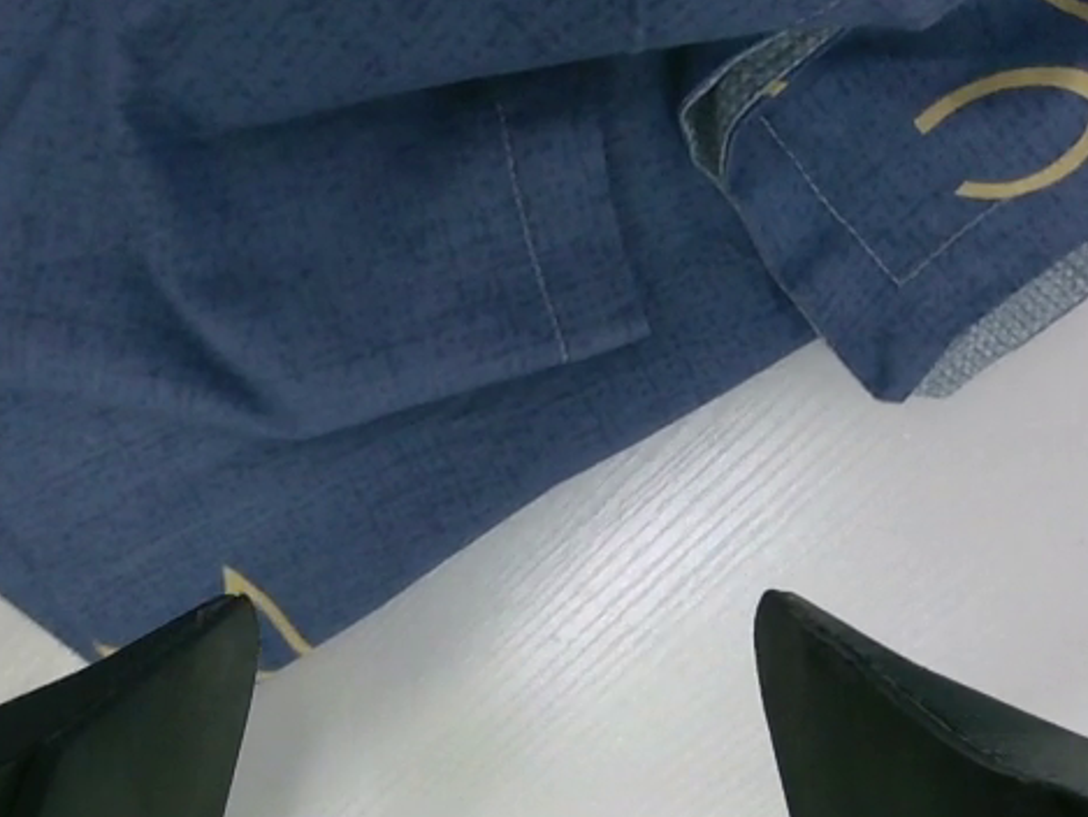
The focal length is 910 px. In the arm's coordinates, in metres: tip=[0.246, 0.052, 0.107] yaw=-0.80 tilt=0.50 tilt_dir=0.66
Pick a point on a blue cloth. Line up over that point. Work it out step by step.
Blue cloth: at (209, 265)
Where the gripper would land: (487, 460)
Offset right in the image ≈ -0.059 m
Offset up in the image ≈ 0.049 m
Image right, in the arm's axes = (cos(yaw), sin(yaw)) = (cos(-0.80), sin(-0.80)) = (0.697, -0.717)
Image up, in the arm's axes = (-sin(yaw), cos(yaw)) = (0.717, 0.697)
Move = offset right · image right + offset up · image up = -0.059 · (0.697, -0.717) + 0.049 · (0.717, 0.697) = (-0.006, 0.076) m
Goal = tip + move = (0.246, 0.052) + (-0.006, 0.076) = (0.240, 0.128) m
Length of the move = √((-0.006)² + 0.076²) = 0.076 m
Lined up before moving (within 0.02 m)? 0.076 ≥ 0.02, so no
